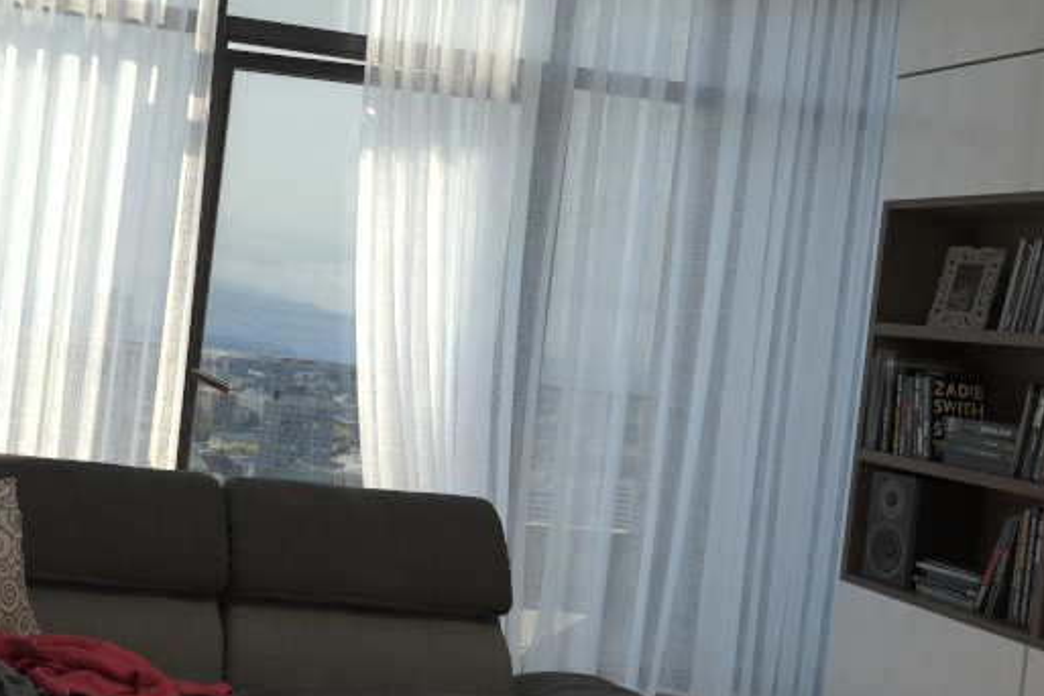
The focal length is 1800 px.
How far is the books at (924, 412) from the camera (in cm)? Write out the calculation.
Endpoints: (927, 371), (916, 458)
True size ≈ 26.6 cm
Apparent size = √((927 - 916)² + (458 - 371)²) = 88 px
Depth = focal length × true size / apparent size = 1800 × 26.6 / 88 = 544.1 cm
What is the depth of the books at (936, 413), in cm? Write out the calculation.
Endpoints: (932, 373), (932, 459)
True size ≈ 25.8 cm
Apparent size = 459 - 373 = 86 px
Depth = focal length × true size / apparent size = 1800 × 25.8 / 86 = 540.0 cm
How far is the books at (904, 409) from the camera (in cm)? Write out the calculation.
Endpoints: (918, 355), (900, 454)
True size ≈ 31.2 cm
Apparent size = √((918 - 900)² + (454 - 355)²) = 101 px
Depth = focal length × true size / apparent size = 1800 × 31.2 / 101 = 556.0 cm
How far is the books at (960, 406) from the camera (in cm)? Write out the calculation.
Endpoints: (943, 373), (941, 459)
True size ≈ 25.3 cm
Apparent size = √((943 - 941)² + (459 - 373)²) = 86 px
Depth = focal length × true size / apparent size = 1800 × 25.3 / 86 = 529.5 cm
